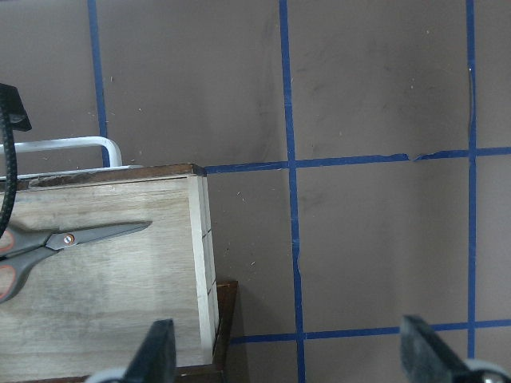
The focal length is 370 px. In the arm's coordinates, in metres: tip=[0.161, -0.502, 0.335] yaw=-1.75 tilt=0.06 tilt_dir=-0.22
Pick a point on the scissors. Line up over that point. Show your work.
Scissors: at (24, 249)
Where the gripper would land: (267, 225)
Offset right in the picture ≈ -0.246 m
Offset up in the picture ≈ -0.002 m
Picture right, in the arm's axes = (cos(yaw), sin(yaw)) = (cos(-1.75), sin(-1.75)) = (-0.178, -0.984)
Picture up, in the arm's axes = (-sin(yaw), cos(yaw)) = (0.984, -0.178)
Move = offset right * picture right + offset up * picture up = -0.246 * (-0.178, -0.984) + (-0.002) * (0.984, -0.178) = (0.042, 0.242) m
Goal = tip + move = (0.161, -0.502) + (0.042, 0.242) = (0.203, -0.260) m
Distance to move = sqrt(0.042^2 + 0.242^2) = 0.246 m
Already lined up (within 0.02 m)? 0.246 >= 0.02, so no
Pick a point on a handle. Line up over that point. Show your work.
Handle: at (14, 269)
Where the gripper would land: (267, 225)
Offset right in the picture ≈ -0.256 m
Offset up in the picture ≈ -0.022 m
Picture right, in the arm's axes = (cos(yaw), sin(yaw)) = (cos(-1.75), sin(-1.75)) = (-0.178, -0.984)
Picture up, in the arm's axes = (-sin(yaw), cos(yaw)) = (0.984, -0.178)
Move = offset right * picture right + offset up * picture up = -0.256 * (-0.178, -0.984) + (-0.022) * (0.984, -0.178) = (0.024, 0.256) m
Goal = tip + move = (0.161, -0.502) + (0.024, 0.256) = (0.185, -0.246) m
Distance to move = sqrt(0.024^2 + 0.256^2) = 0.257 m
Already lined up (within 0.02 m)? 0.257 >= 0.02, so no
